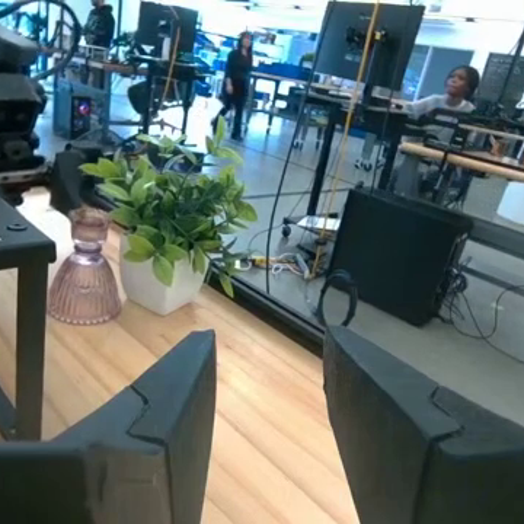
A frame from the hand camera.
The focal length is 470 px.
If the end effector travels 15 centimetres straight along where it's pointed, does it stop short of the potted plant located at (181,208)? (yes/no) Yes
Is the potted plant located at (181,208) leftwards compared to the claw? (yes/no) Yes
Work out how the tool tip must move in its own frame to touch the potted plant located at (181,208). Left by 5.4 centimetres / down by 4.2 centimetres / forward by 30.8 centimetres
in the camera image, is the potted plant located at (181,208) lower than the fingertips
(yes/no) No
